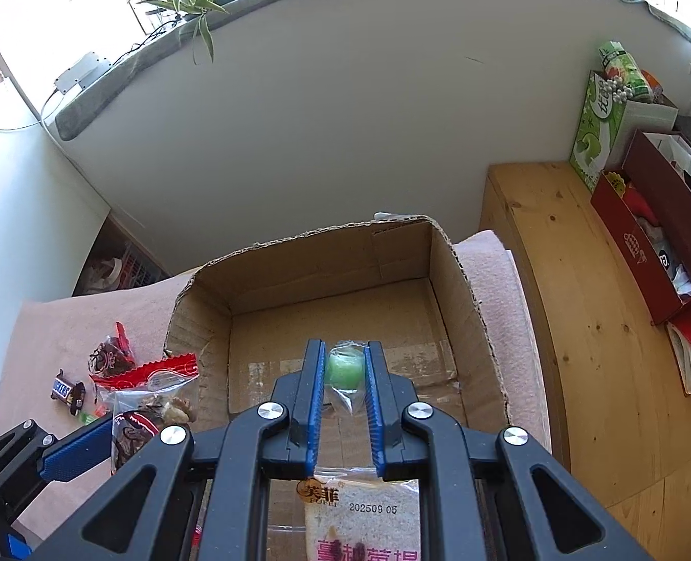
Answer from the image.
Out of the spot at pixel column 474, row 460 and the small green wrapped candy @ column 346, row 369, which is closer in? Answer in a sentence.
It looks like the spot at pixel column 474, row 460 is nearer.
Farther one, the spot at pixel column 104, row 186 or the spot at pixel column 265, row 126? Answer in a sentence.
The spot at pixel column 104, row 186 is the farther one.
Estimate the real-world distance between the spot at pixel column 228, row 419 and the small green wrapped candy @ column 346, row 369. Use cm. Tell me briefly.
Around 13 centimeters, point to point.
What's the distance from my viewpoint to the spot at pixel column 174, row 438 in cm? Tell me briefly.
Depth: 6 centimeters.
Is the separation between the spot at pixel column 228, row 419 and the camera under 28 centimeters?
yes
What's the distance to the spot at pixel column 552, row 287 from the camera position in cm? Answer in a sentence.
Its depth is about 44 centimeters.
